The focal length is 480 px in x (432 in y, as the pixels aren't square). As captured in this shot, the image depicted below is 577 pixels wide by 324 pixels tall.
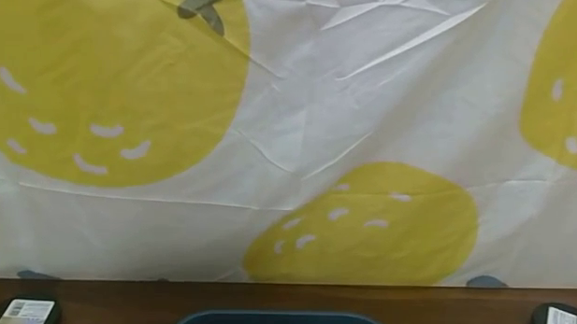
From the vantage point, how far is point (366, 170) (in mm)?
545

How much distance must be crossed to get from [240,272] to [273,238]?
8.8cm

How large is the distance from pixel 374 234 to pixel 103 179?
336mm

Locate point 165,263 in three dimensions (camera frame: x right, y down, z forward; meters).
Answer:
(-0.162, 0.147, 0.615)

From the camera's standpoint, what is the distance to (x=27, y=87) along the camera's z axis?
434mm

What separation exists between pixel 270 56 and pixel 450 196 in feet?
0.965

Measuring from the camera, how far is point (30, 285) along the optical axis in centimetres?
61.5

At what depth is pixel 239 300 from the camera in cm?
64.9

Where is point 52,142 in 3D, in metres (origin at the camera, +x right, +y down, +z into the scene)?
(-0.243, -0.023, 0.473)

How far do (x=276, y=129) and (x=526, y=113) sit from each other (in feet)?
0.885

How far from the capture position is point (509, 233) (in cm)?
64.8

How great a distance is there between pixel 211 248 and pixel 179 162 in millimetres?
157

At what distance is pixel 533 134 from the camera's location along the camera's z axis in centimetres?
55.9

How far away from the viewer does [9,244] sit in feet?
1.887

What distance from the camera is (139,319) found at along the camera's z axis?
59.9 cm

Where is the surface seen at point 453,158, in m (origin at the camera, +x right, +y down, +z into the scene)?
(0.184, -0.004, 0.566)

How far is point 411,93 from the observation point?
492 millimetres

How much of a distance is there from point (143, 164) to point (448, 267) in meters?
0.437
